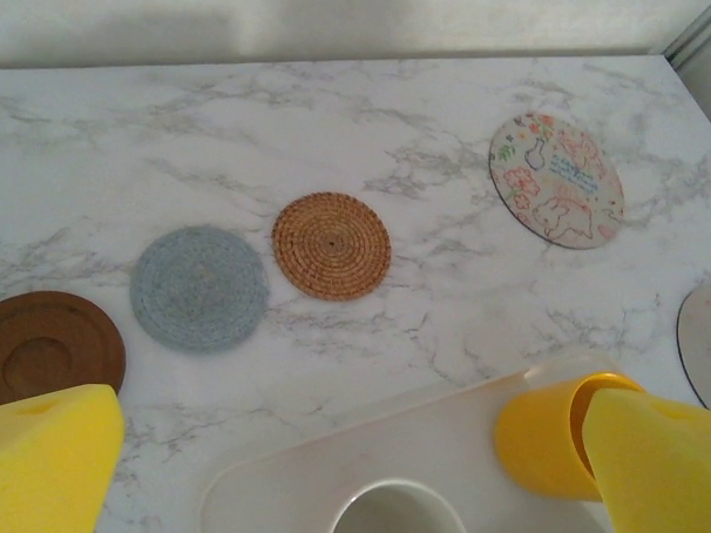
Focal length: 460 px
Is a rightward sweep from the image centre the one that risks meeting the yellow cup? Answer: yes
If the next step is backing off from the yellow cup, which way, right or left in the camera image, should the gripper head? Answer: left
